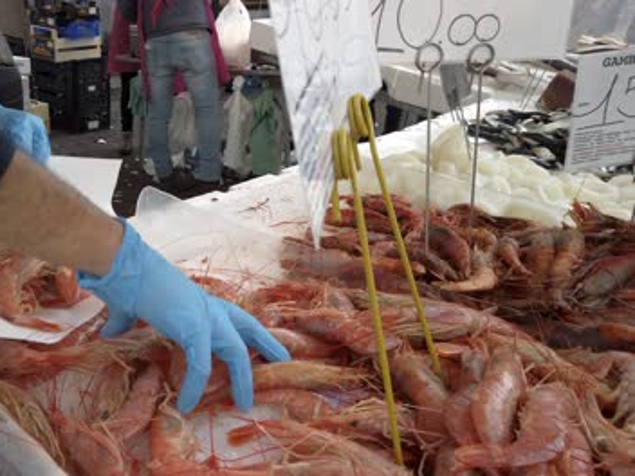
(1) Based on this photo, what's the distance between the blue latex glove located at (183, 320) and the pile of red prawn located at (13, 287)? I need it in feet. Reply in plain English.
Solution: As the crow flies, the blue latex glove located at (183, 320) to the pile of red prawn located at (13, 287) is 0.8 ft.
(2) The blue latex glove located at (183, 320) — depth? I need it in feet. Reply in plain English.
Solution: From the viewpoint of this photo, the blue latex glove located at (183, 320) is 3.8 ft away.
